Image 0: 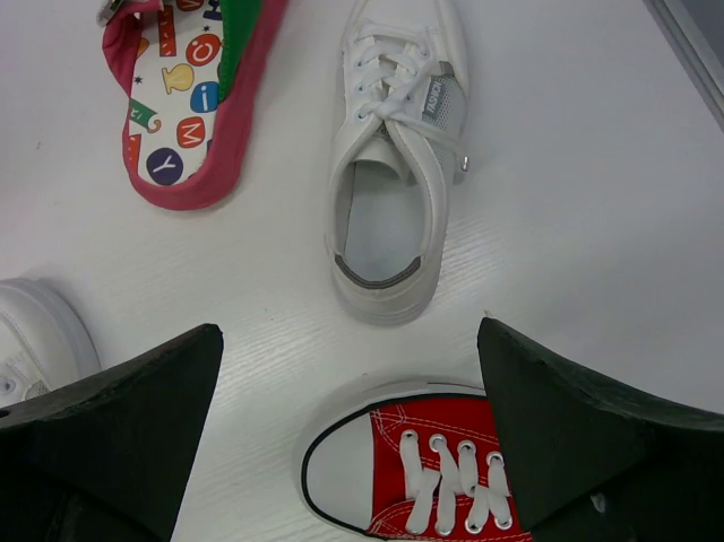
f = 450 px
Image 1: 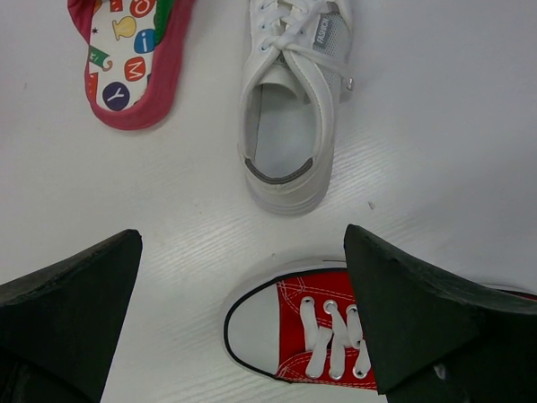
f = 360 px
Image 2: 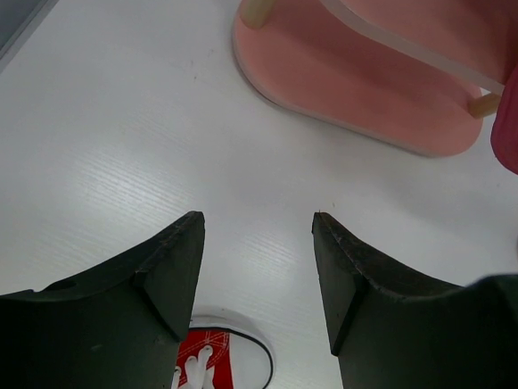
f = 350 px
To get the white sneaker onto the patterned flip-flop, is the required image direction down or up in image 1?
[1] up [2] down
1

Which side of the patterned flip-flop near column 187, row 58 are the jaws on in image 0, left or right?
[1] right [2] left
1

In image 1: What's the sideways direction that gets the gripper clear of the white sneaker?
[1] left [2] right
1

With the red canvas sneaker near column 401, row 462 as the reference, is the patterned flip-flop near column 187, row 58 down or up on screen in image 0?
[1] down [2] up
2

